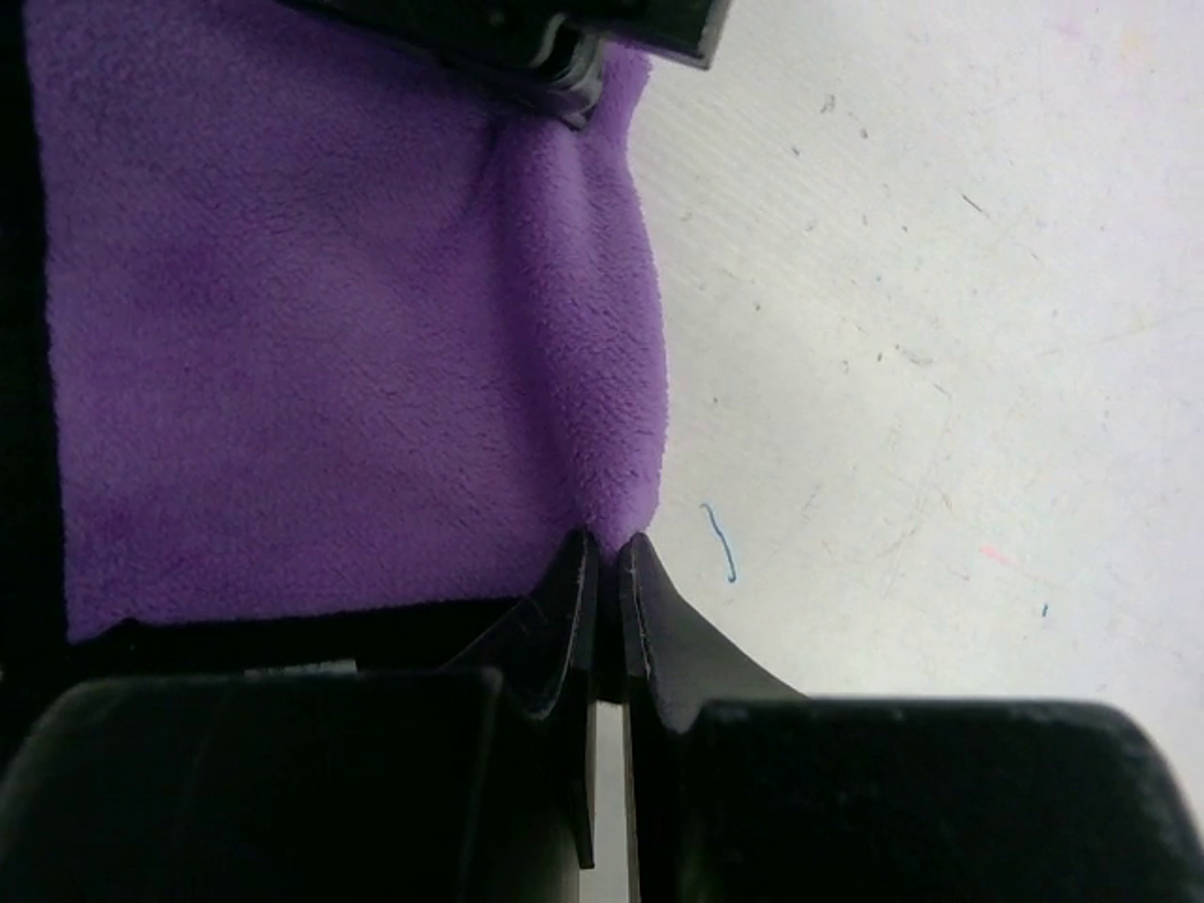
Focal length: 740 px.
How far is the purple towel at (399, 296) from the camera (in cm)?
14.7
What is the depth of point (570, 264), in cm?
15.4
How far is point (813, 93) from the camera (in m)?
0.218
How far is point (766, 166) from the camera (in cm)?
21.2
